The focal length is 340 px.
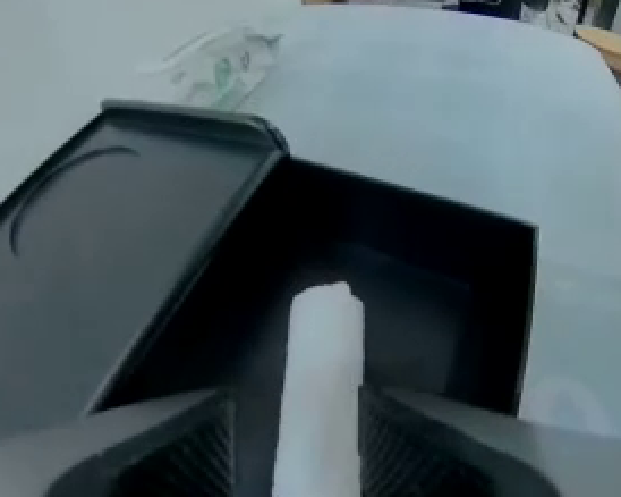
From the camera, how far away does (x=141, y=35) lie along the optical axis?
0.541 meters

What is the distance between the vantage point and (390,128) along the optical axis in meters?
0.313

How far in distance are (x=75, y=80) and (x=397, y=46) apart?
1.681ft

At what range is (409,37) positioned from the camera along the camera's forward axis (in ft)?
1.409

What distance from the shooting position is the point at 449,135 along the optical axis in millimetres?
303

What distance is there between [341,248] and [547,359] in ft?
0.490

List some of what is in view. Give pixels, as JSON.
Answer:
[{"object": "cylinder", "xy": [318, 393]}, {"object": "box", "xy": [447, 273]}]

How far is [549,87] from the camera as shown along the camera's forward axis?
0.346 metres

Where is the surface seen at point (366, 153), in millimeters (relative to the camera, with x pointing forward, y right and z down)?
(296, 50, -85)

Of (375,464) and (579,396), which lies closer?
(375,464)

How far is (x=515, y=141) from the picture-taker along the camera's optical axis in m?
0.292

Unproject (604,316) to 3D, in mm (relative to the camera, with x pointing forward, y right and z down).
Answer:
(192, 198, 48)

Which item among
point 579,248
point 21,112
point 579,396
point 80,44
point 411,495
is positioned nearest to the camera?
point 411,495

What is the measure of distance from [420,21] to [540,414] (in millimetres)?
539

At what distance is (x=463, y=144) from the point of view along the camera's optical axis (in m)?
0.294

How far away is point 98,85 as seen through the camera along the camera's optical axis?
49.9cm

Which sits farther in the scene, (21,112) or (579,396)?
(21,112)

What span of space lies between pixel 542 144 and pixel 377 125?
164mm
